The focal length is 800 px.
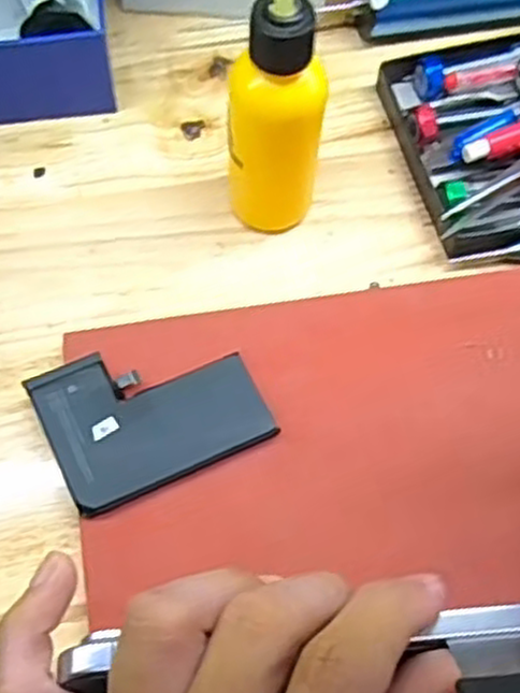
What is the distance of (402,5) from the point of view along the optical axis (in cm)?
38.0

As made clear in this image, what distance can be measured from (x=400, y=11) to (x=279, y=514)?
238mm

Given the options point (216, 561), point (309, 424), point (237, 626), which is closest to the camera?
point (237, 626)

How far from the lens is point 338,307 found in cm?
32.5

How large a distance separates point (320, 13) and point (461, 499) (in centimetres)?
24.2

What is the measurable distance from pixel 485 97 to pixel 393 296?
105 millimetres

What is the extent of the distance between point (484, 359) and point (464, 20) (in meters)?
0.173

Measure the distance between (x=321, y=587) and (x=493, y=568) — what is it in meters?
0.106

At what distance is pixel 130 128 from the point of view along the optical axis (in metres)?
0.367

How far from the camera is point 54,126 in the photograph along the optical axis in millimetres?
366

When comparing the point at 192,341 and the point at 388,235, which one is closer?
the point at 192,341

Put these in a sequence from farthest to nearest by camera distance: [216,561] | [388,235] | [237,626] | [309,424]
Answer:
[388,235] → [309,424] → [216,561] → [237,626]

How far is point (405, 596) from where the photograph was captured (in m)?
0.186

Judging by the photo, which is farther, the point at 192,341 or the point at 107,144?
the point at 107,144

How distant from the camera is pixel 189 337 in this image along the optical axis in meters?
0.308

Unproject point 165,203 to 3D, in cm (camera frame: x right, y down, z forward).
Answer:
(-4.0, -6.0, 35.0)

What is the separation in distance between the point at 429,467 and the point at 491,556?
3.7cm

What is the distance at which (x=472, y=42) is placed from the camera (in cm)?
39.1

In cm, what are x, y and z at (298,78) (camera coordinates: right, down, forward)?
(1.3, -9.0, 28.8)

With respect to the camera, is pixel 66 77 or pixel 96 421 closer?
pixel 96 421

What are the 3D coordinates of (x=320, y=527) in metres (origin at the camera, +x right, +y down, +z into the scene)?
(0.021, 0.063, 0.274)

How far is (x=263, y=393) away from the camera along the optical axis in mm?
296

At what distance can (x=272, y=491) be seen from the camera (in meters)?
0.280
